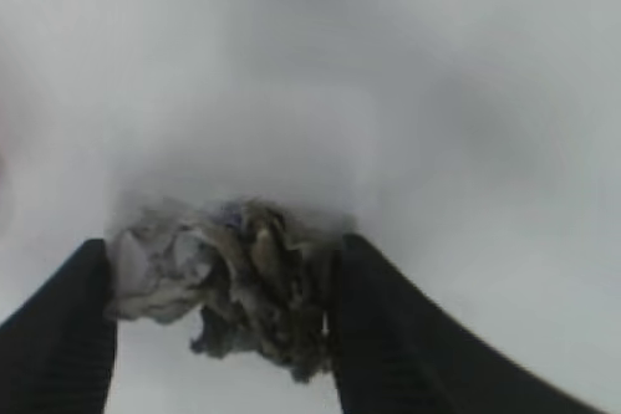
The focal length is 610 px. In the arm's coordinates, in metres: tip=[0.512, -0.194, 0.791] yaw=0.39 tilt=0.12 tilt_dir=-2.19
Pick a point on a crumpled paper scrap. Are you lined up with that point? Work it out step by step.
Crumpled paper scrap: at (223, 289)
Where the gripper would land: (219, 255)
Offset right in the image ≈ 0.001 m
Offset up in the image ≈ 0.001 m
Image right, in the arm's axes = (cos(yaw), sin(yaw)) = (cos(0.39), sin(0.39)) = (0.925, 0.380)
Image up, in the arm's axes = (-sin(yaw), cos(yaw)) = (-0.380, 0.925)
Move = offset right × image right + offset up × image up = 0.001 × (0.925, 0.380) + 0.001 × (-0.380, 0.925) = (0.001, 0.001) m
New position = tip + move = (0.512, -0.194) + (0.001, 0.001) = (0.513, -0.193) m
Length of the move = √(0.001² + 0.001²) = 0.001 m
Lined up (within 0.02 m)? 0.001 < 0.02, so yes
